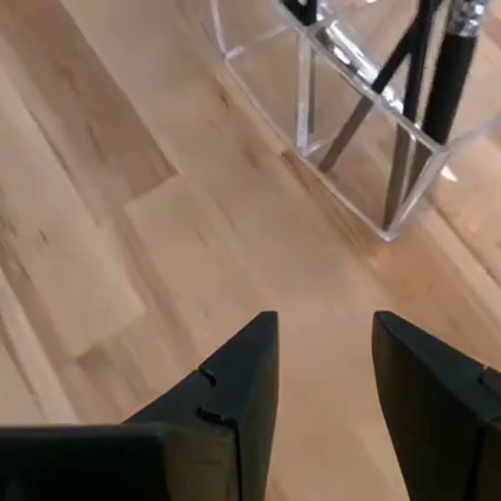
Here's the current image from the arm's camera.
Input: What two moves in the plane perpendicular to the gripper's axis would put the TCP in line with the holder at (304, 68)? I need it in cm. Format: JSON Positive means left and down.
Output: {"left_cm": 0.3, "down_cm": -6.3}
Input: The holder at (304, 68): how far in front of the fingers, along the direction the hand points? I need it in cm. Format: JSON
Output: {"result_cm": 15.5}
